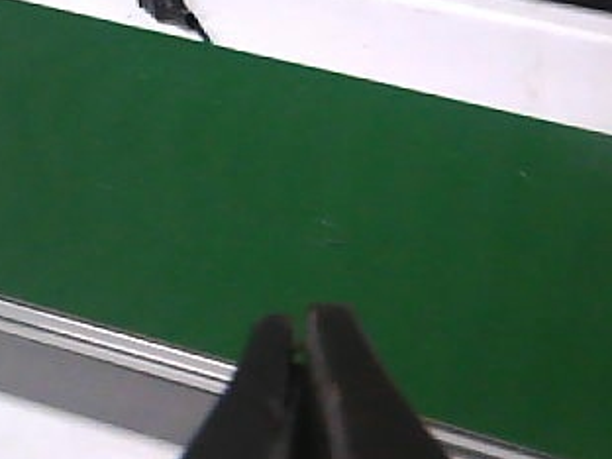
- Which has the lower depth value, pixel column 299, row 126 or pixel column 434, row 458?
- pixel column 434, row 458
- As seen in the photo, which lies farther from the camera: pixel column 391, row 248 or pixel column 524, row 65?
- pixel column 524, row 65
- Work out how far pixel column 554, row 267 is from the camera's viewpoint.
- 35.7 cm
- Distance of pixel column 391, row 248 relative to pixel column 434, row 458?
- 27.7 cm
- Report the depth value at pixel column 479, row 418.
- 31.9 cm
- i need the depth for pixel column 377, row 324
- 33.9 cm
